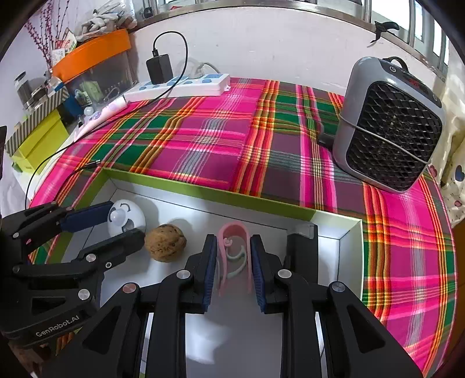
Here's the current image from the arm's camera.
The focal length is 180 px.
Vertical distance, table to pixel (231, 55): 51 mm.
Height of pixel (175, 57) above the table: 61 mm.
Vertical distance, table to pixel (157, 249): 23 mm.
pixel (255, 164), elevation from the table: 0 mm.
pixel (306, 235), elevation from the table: 28 mm.
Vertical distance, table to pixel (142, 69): 40 mm.
